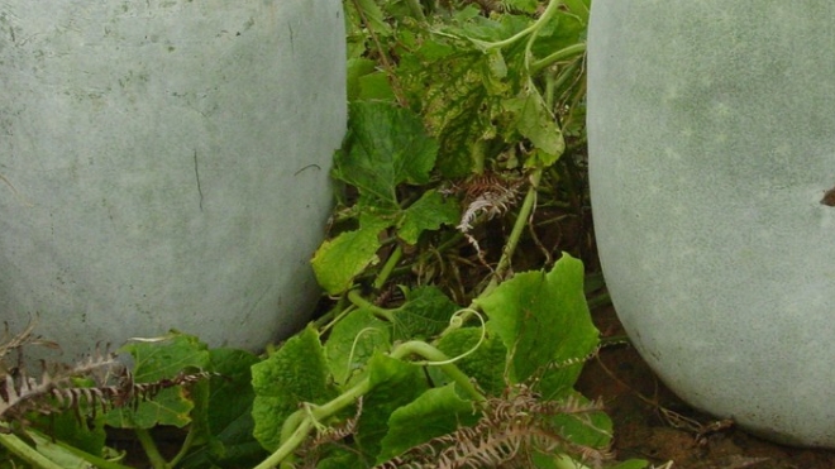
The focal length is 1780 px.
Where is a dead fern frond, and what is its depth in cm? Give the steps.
Pixel: (486, 204)
Opposite edges: (466, 238), (501, 176)
Size in the image = √((501 − 466)² + (238 − 176)²) = 71 px
Real size ≈ 7.9 cm
Depth = focal length × real size / size in the image = 1780 × 7.9 / 71 = 198.1 cm
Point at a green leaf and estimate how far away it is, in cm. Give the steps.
Pixel: (543, 325)
Opposite edges: (538, 272), (550, 396)
Size in the image = √((550 − 538)² + (396 − 272)²) = 125 px
Real size ≈ 11.5 cm
Depth = focal length × real size / size in the image = 1780 × 11.5 / 125 = 163.8 cm
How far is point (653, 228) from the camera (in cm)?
177.3
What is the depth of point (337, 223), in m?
2.025
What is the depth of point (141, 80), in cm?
181.5
